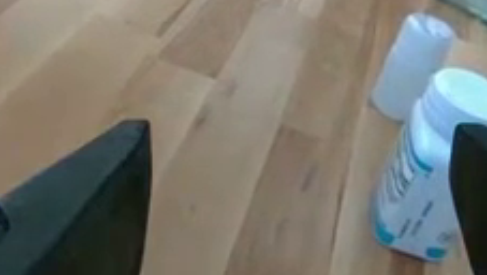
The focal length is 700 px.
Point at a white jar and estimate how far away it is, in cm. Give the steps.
Location: (464, 97)
Endpoints: (394, 247), (482, 77)
Size in the image = sqrt((482 - 394)^2 + (247 - 77)^2) = 191 px
Actual size ≈ 9.0 cm
Distance = focal length * actual size / size in the image = 700 * 9.0 / 191 = 33.0 cm
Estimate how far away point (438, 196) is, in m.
0.312
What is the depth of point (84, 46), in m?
0.410
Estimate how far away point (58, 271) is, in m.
0.067
